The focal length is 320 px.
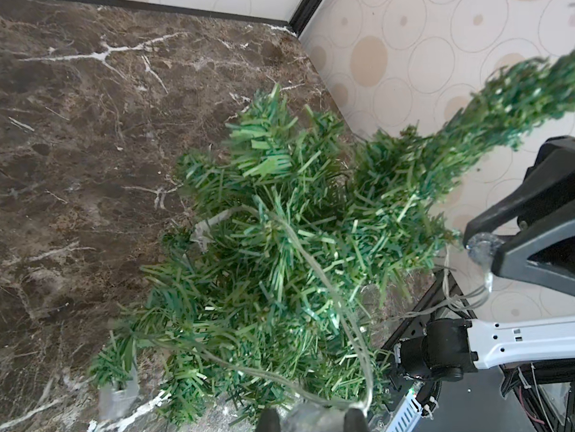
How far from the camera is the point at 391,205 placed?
0.530 feet

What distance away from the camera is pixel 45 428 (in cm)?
31.1

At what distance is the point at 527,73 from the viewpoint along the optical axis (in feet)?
0.381

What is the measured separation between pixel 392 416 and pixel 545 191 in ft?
1.582

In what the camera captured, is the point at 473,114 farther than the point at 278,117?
No

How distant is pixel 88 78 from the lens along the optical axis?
1.627ft

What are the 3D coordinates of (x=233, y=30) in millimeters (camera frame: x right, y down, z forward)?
(-111, -366, 727)

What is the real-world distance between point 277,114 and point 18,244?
1.138 feet

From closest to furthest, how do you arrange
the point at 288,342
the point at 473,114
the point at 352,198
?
the point at 473,114
the point at 288,342
the point at 352,198

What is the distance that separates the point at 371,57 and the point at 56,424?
0.857 meters

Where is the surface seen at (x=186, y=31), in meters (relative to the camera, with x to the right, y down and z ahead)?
(-0.185, -0.320, 0.647)

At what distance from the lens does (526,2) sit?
580 millimetres

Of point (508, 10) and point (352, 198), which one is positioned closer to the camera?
point (352, 198)

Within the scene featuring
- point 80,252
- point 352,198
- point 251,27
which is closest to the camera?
point 352,198

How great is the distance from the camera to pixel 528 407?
73.9cm

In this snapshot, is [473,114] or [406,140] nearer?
[473,114]

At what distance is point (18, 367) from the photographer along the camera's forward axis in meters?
0.321

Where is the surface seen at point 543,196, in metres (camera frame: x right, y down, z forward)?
(0.141, -0.010, 0.168)

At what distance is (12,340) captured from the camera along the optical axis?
32.9 centimetres

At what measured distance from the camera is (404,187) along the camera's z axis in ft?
0.515

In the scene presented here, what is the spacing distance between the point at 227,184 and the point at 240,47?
60.4cm

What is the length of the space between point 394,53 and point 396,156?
2.334 feet

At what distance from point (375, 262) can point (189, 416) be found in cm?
15.4
